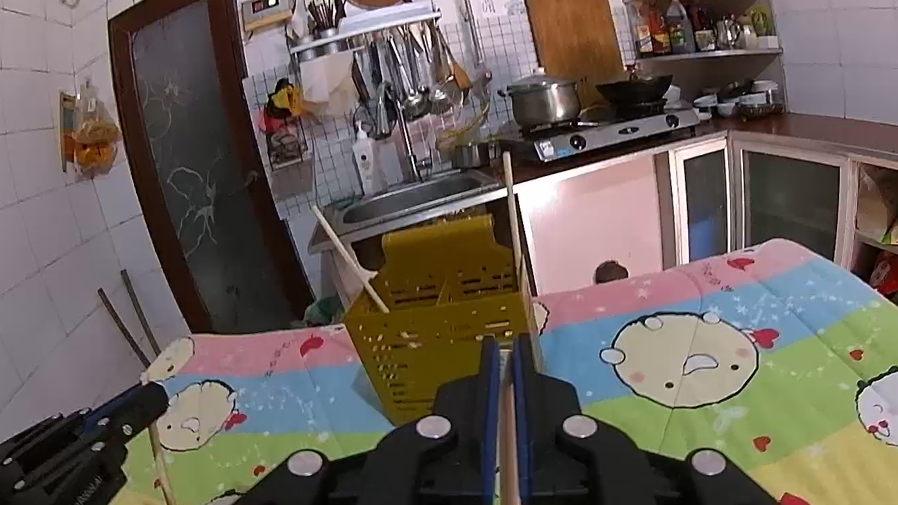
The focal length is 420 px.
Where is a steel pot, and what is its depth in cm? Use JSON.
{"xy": [541, 99], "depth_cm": 136.4}
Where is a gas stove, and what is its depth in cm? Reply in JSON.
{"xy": [601, 126], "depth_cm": 137.4}
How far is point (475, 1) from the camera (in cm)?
155.9
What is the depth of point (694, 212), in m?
1.494
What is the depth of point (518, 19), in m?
1.643
